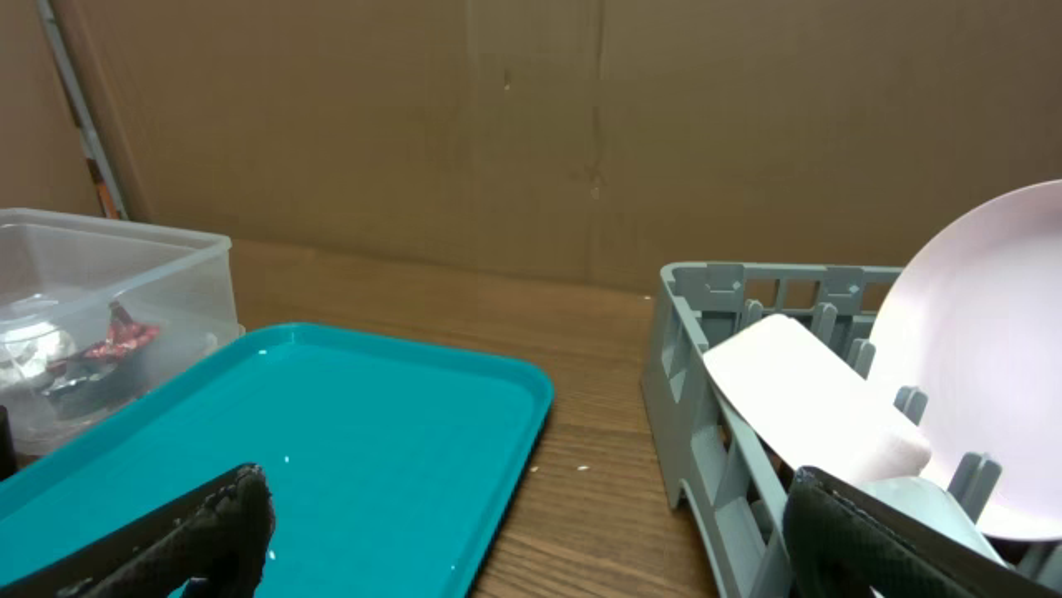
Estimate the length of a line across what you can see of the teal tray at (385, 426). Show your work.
True span ~ 31.6 cm
Opposite edges: (58, 451), (521, 469)
Apparent span = sqrt((521 - 58)**2 + (469 - 451)**2) = 463 px
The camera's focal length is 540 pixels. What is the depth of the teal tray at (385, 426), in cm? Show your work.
Distance = focal length * true span / apparent span = 540 * 31.6 / 463 = 36.9 cm
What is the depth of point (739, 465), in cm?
25.2
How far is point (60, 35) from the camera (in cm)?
76.7
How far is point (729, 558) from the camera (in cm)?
24.2
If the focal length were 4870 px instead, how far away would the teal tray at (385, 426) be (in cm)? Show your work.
Distance = focal length * true span / apparent span = 4870 * 31.6 / 463 = 332.4 cm
